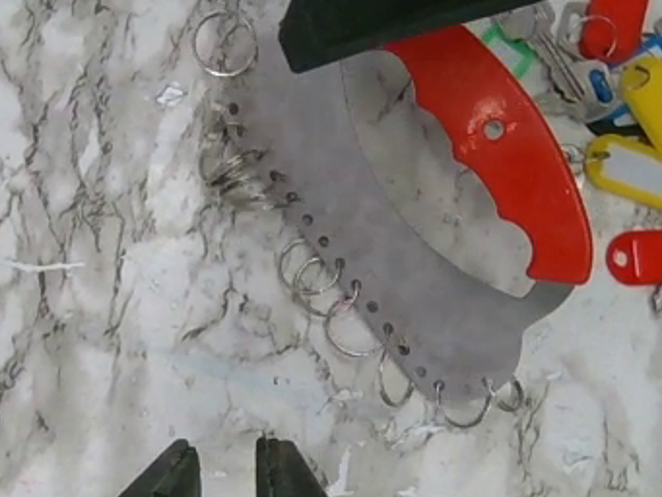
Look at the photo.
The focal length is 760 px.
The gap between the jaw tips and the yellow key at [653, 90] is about 24.8 centimeters.
